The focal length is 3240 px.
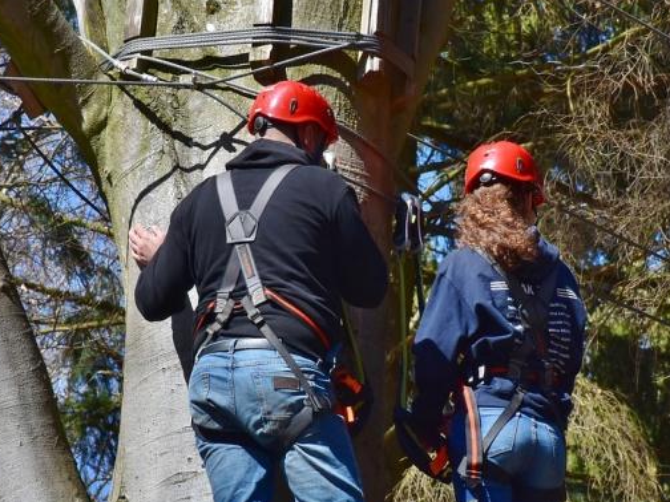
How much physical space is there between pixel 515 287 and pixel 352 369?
1.65ft

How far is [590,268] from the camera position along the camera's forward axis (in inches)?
647

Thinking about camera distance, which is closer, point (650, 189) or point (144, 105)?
point (144, 105)

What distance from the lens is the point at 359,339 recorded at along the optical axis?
9146 mm

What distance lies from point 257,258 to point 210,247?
206 mm

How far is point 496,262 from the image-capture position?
896 centimetres

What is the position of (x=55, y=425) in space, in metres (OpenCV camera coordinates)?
(-0.82, 0.51, 9.43)

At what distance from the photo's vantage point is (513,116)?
60.5 ft

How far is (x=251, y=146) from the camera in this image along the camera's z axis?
840 centimetres

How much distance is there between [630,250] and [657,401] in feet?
8.01

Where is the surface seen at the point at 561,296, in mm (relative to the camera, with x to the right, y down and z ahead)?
(643, 130, 9205)

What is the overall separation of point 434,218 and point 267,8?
18.5ft

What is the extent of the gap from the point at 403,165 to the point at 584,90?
1.60 m

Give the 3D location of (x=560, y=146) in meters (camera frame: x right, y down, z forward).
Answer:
(1.17, -0.54, 16.84)

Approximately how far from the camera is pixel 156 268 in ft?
27.7

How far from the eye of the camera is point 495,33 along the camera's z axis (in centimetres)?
1893

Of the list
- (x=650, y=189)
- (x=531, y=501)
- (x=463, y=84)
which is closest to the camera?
(x=531, y=501)

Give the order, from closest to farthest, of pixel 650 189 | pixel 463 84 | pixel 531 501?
pixel 531 501 → pixel 650 189 → pixel 463 84

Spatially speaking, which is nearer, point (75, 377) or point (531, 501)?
point (531, 501)

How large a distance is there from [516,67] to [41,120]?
3.40 meters

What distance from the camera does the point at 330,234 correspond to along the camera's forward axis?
8135mm

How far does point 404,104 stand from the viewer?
9.90m

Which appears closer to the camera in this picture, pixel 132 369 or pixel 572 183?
pixel 132 369
